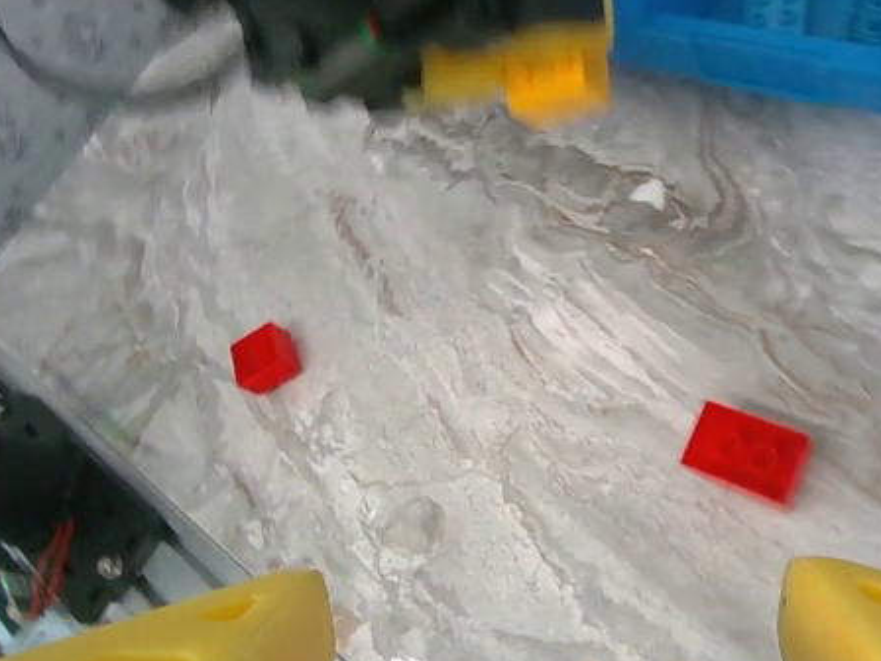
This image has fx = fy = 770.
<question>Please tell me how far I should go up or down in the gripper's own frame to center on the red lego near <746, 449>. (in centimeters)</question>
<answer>The gripper should go 12.4 centimeters down.</answer>
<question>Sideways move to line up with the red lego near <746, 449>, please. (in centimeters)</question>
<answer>About 8.6 centimeters to the right, I think.</answer>
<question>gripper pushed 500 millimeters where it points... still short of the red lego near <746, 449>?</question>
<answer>No.</answer>
